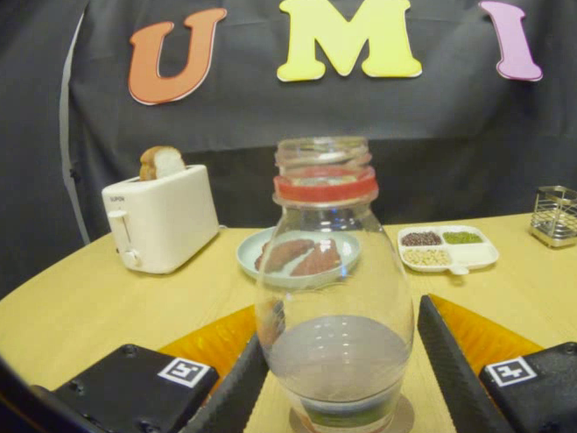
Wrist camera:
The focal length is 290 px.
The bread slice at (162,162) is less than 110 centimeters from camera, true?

Yes

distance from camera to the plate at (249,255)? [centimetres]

Approx. 46.2 centimeters

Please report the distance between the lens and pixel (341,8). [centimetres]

Approx. 52.5 centimeters

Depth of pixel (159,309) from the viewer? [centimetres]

Approx. 32.3 centimeters

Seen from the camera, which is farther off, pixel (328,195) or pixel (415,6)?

Pixel (415,6)

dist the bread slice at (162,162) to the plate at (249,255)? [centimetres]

Approx. 24.1 centimeters

